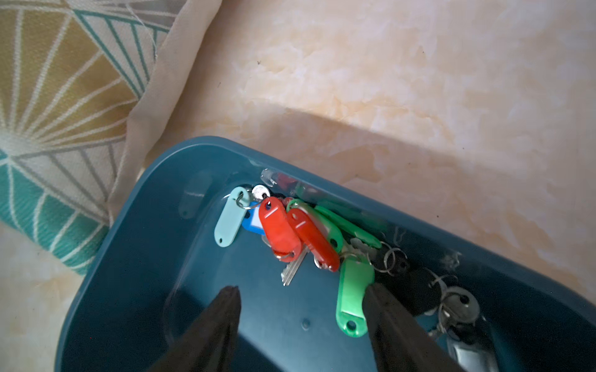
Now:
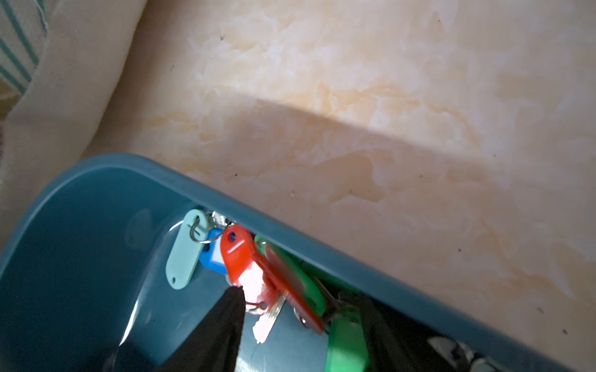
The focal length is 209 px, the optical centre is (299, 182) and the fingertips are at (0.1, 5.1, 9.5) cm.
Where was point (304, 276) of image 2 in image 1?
[328, 222]
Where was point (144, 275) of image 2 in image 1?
[195, 240]
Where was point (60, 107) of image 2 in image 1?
[154, 110]
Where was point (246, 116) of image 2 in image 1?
[277, 120]
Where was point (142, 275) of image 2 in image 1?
[193, 240]
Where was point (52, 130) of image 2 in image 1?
[148, 125]
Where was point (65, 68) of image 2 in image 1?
[160, 83]
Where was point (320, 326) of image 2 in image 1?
[334, 265]
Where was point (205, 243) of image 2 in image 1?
[248, 209]
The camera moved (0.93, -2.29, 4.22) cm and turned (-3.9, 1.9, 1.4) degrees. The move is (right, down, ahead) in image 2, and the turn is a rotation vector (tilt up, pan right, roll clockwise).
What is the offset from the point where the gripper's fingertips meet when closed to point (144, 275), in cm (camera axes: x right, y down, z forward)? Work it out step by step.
Match in image 1: (195, 240)
Lens distortion: small
With the camera's turn undone = (195, 240) rotated by (3.9, -1.9, -1.4) degrees = (189, 228)
Disparity in y = 228 - 275 = -47 px
Pixels from centre = 228 - 182 = 46 px
Depth = (focal length * move down - pixels from centre * move ahead) / disparity = (209 * (-2.29) - 46 * 4.22) / (-47) = (-478.61 - 194.12) / (-47) = -672.73 / (-47) = 14.3 cm
Right of the camera ≈ -10.7 cm
Down from the camera ≈ 6.0 cm
From the fingertips = (right, down, depth) - fingertips = (-10.7, 6.0, 14.3) - (0.1, 5.1, 9.5) = (-10.8, 0.9, 4.8) cm
Between the fingers? no
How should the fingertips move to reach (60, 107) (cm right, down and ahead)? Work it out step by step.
Match in image 1: (154, 110)
Lens distortion: small
With the camera's turn undone = (154, 110) rotated by (3.9, -1.9, -1.4) degrees = (137, 96)
Disparity in x = 137 - 60 = 77 px
Pixels from centre = 137 - 299 = -162 px
Depth = (focal length * move right - pixels from centre * move ahead) / disparity = (209 * 0.93 - (-162) * 4.22) / 77 = (194.37 - (-683.64)) / 77 = 878.01 / 77 = 11.4 cm
Right of the camera ≈ -13.1 cm
Down from the camera ≈ -3.8 cm
From the fingertips = (right, down, depth) - fingertips = (-13.1, -3.8, 11.4) - (0.1, 5.1, 9.5) = (-13.2, -8.9, 1.9) cm
Between the fingers? no
